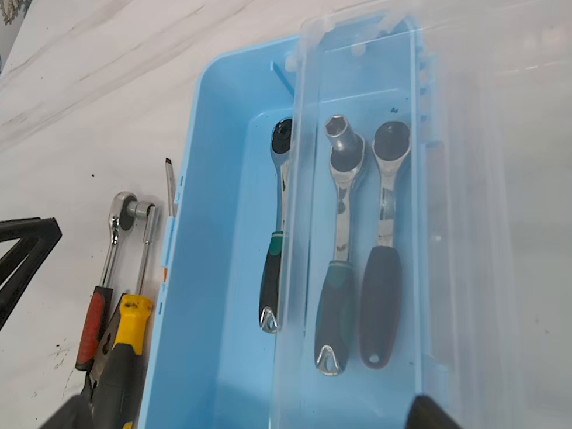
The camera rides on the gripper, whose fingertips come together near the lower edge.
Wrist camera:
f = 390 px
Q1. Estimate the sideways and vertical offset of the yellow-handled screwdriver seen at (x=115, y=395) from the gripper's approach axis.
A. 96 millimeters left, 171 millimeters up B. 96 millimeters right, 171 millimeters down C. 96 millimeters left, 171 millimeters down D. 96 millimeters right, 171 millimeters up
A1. C. 96 millimeters left, 171 millimeters down

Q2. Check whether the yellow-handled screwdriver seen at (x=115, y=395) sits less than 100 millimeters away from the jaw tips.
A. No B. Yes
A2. A. No

